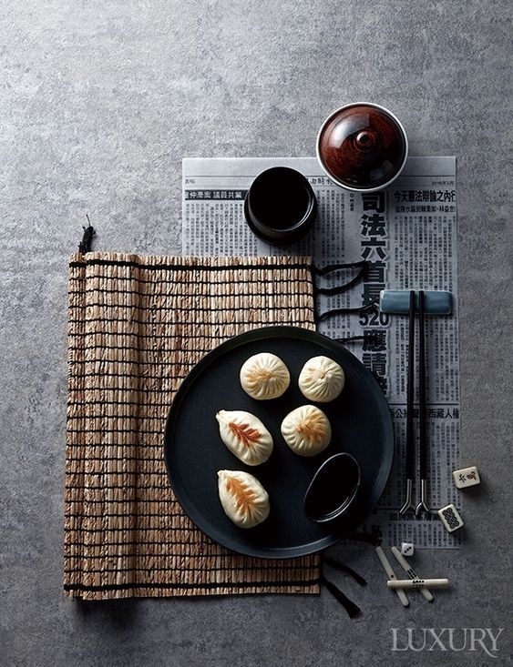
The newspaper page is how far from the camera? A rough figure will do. 113 cm
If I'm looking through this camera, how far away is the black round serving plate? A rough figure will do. 108 cm
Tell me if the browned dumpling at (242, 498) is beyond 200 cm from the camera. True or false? False
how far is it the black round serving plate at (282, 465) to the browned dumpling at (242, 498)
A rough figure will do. 6 cm
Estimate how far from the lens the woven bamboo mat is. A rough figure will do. 109 cm
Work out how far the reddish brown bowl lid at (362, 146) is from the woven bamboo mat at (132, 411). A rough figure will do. 35 cm
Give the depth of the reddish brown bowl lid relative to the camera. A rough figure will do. 106 cm
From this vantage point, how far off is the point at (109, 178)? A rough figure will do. 114 cm
